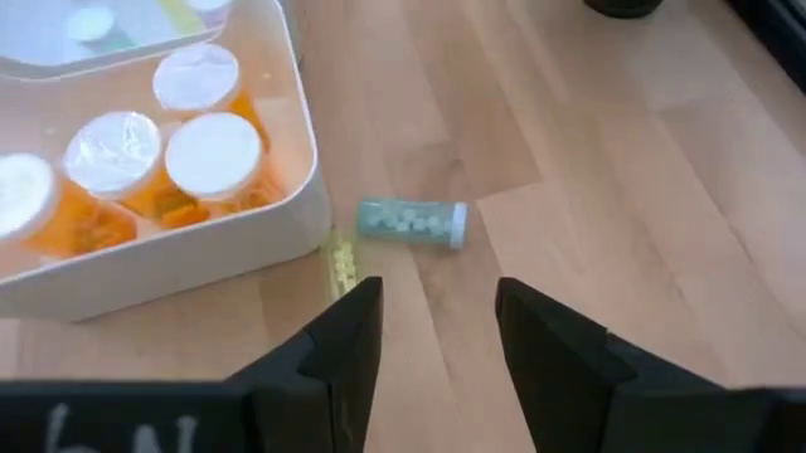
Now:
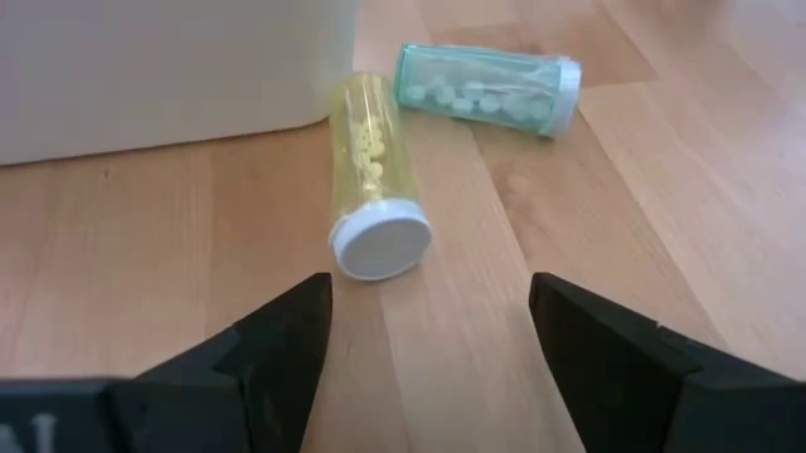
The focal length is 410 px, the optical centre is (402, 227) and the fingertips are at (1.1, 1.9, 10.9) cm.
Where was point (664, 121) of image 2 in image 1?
[538, 219]
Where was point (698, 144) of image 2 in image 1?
[557, 236]
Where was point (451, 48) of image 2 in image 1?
[387, 201]
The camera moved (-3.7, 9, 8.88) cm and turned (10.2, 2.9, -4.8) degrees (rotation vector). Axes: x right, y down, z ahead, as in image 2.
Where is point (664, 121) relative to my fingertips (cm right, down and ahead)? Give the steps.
Same point in image 1: (538, 219)
Lens distortion: small
With the camera's turn undone = (538, 219) rotated by (-10.2, -2.9, 4.8) degrees = (514, 303)
Disparity in y = 303 − 121 = 182 px
Pixels from centre = 303 − 227 = 76 px
Depth = (focal length × move down − pixels from centre × move ahead) / disparity = (410 × 9 − 76 × 8.88) / 182 = (3690 − 674.88) / 182 = 3015.12 / 182 = 16.6 cm
Right of the camera = (x − centre x) × depth / focal length = (664 − 402) × 16.6 / 410 = 10.6 cm
Down from the camera = (y − centre y) × depth / focal length = (121 − 227) × 16.6 / 410 = -4.3 cm
From the fingertips = (right, down, depth) − fingertips = (10.6, -4.3, 16.6) − (1.1, 1.9, 10.9) = (9.5, -6.2, 5.7) cm
Is that point where the fingertips would close? no
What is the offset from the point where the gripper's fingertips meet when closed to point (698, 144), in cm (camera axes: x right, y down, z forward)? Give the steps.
Same point in image 1: (557, 236)
Lens distortion: small
With the camera's turn undone = (557, 236) rotated by (-10.2, -2.9, 4.8) degrees = (533, 321)
Disparity in y = 321 − 144 = 177 px
Pixels from centre = 321 − 227 = 94 px
Depth = (focal length × move down − pixels from centre × move ahead) / disparity = (410 × 9 − 94 × 8.88) / 177 = (3690 − 834.72) / 177 = 2855.28 / 177 = 16.1 cm
Right of the camera ≈ 11.8 cm
Down from the camera ≈ -3.3 cm
From the fingertips = (right, down, depth) − fingertips = (11.8, -3.3, 16.1) − (1.1, 1.9, 10.9) = (10.7, -5.2, 5.2) cm
Is that point where the fingertips would close? no
